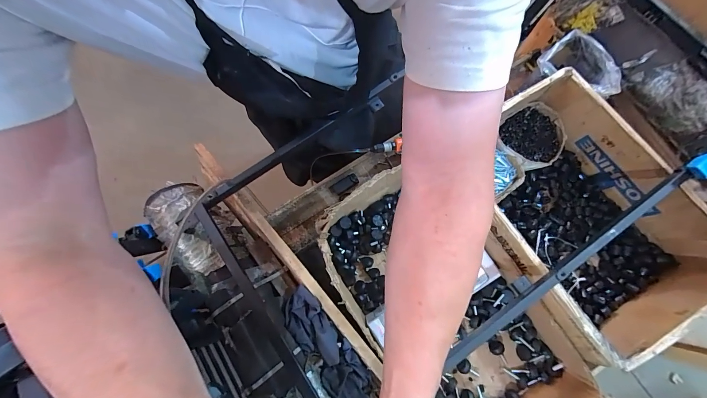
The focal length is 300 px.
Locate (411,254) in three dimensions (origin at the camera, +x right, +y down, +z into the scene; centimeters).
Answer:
(5.7, 5.5, 29.9)

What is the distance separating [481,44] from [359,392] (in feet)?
1.843

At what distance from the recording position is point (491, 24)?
0.705 ft

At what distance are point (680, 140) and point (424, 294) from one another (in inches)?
31.11

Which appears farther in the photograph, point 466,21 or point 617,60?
point 617,60

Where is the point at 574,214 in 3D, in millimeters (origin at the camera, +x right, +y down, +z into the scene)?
(546, 38, 745)

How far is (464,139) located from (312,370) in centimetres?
48.2

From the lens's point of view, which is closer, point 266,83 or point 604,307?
point 266,83

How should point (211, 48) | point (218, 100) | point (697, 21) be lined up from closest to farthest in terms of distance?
point (211, 48), point (697, 21), point (218, 100)

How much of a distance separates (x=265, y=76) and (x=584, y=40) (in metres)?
0.794

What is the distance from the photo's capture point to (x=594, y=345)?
0.538 metres

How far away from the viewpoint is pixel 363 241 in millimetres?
716

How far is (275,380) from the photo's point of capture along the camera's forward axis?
51.2cm

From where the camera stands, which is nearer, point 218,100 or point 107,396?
point 107,396

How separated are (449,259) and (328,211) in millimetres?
382

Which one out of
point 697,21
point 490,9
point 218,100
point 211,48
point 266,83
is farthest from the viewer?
point 218,100

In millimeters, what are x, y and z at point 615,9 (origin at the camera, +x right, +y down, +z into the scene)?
(590, -428, 680)

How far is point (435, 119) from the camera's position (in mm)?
248

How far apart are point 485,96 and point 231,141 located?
148.8 cm

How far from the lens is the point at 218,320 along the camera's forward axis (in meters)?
0.551

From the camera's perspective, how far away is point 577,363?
0.582 metres

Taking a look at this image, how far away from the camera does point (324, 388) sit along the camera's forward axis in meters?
0.528

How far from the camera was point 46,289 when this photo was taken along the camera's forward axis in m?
0.212
